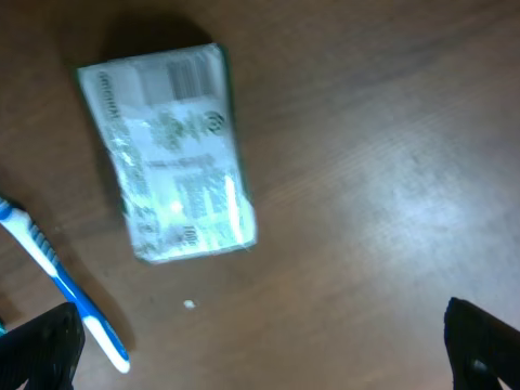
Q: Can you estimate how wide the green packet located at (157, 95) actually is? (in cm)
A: 5.0 centimeters
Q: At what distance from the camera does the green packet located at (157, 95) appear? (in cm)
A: 12.9 centimeters
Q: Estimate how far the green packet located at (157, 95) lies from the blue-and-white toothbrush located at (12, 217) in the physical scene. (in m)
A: 0.099 meters
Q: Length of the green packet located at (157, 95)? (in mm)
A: 84 millimeters
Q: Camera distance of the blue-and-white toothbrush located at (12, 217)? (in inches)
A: 6.5 inches
